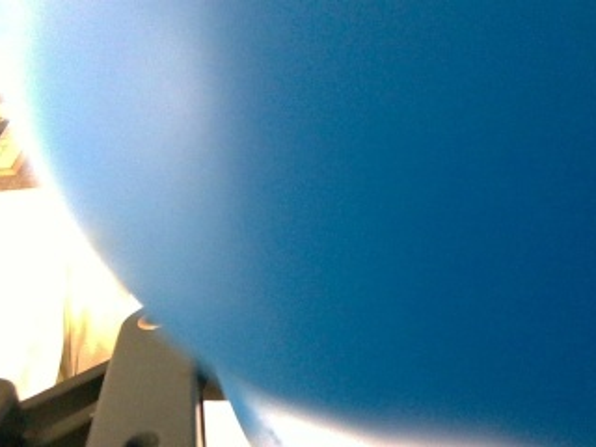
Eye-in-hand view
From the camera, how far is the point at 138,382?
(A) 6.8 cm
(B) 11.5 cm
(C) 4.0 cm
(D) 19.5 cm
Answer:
(A) 6.8 cm
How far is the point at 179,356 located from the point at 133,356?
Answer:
0.8 cm
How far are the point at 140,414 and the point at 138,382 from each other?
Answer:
0.6 cm
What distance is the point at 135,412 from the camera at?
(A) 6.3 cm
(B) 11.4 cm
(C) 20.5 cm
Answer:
(A) 6.3 cm
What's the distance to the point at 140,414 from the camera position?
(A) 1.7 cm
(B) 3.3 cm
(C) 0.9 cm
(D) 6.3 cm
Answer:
(D) 6.3 cm
